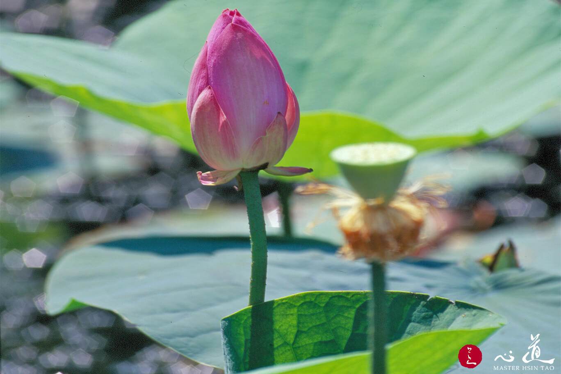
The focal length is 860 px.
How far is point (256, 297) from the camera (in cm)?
55.8
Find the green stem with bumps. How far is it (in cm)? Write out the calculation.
Position in the image: (255, 236)
Edges: (251, 172), (260, 303)
Span in the image = √((260 - 251)² + (303 - 172)²) = 131 px
True span ≈ 8.2 cm
Distance from the camera = focal length · true span / span in the image = 860 · 8.2 / 131 = 53.8 cm
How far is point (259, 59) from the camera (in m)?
0.523
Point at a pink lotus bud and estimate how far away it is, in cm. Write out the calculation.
Position in the image: (240, 103)
Edges: (227, 9), (249, 169)
Span in the image = √((249 - 227)² + (169 - 9)²) = 162 px
True span ≈ 9.8 cm
Distance from the camera = focal length · true span / span in the image = 860 · 9.8 / 162 = 52.0 cm
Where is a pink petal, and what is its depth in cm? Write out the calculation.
Position in the image: (245, 82)
Edges: (231, 23), (259, 135)
Span in the image = √((259 - 231)² + (135 - 23)²) = 115 px
True span ≈ 7.0 cm
Distance from the camera = focal length · true span / span in the image = 860 · 7.0 / 115 = 52.3 cm
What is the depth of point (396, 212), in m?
0.564
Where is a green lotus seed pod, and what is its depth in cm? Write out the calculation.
Position in the image: (374, 166)
Edges: (331, 158), (405, 169)
Span in the image = √((405 - 331)² + (169 - 158)²) = 75 px
True span ≈ 4.7 cm
Distance from the camera = focal length · true span / span in the image = 860 · 4.7 / 75 = 53.9 cm
